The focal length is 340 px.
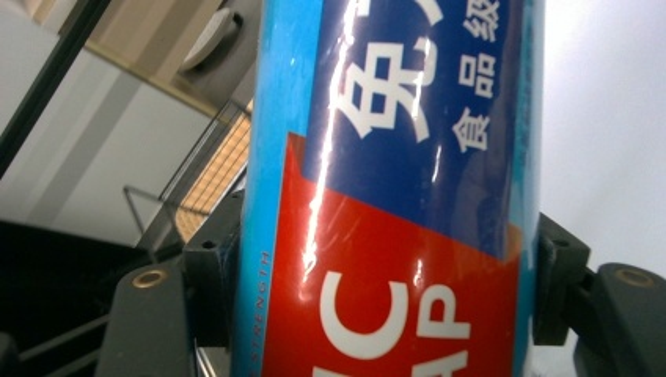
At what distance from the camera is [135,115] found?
1213 millimetres

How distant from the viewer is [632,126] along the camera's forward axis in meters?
0.23

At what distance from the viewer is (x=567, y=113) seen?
254mm

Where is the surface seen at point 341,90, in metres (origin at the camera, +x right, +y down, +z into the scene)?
(0.001, -0.017, 0.060)

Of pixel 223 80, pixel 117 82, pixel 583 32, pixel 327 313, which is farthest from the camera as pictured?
pixel 223 80

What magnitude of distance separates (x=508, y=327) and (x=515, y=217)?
2.1 centimetres

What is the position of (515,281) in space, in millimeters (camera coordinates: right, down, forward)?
(35, 18, 64)

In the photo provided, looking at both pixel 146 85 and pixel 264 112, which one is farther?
pixel 146 85

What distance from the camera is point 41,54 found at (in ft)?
3.22

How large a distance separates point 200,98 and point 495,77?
1.55 meters

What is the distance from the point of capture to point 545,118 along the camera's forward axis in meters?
0.26

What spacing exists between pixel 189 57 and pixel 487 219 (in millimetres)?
1875

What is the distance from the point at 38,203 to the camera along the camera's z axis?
1240 mm

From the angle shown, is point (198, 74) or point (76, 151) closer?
point (76, 151)

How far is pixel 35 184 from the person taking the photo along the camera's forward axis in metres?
1.19

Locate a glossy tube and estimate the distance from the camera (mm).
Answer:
(393,189), 58 mm

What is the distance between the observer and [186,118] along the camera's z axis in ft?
4.35

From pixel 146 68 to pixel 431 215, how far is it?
1374 mm
